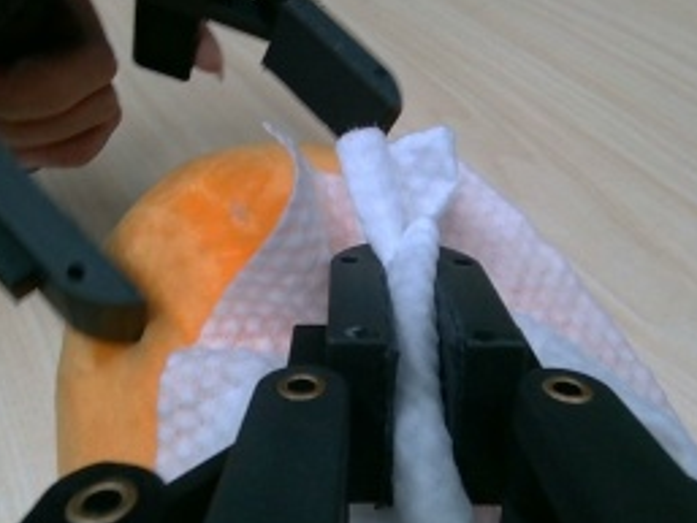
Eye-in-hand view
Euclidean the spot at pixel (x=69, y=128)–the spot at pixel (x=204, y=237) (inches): 3
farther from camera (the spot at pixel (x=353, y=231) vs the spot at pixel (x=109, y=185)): spot at pixel (x=109, y=185)
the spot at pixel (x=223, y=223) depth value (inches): 4
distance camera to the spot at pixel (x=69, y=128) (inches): 7
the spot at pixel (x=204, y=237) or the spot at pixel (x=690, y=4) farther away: spot at pixel (x=690, y=4)
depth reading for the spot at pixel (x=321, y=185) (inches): 5
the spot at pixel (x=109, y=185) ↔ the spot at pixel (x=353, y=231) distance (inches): 7
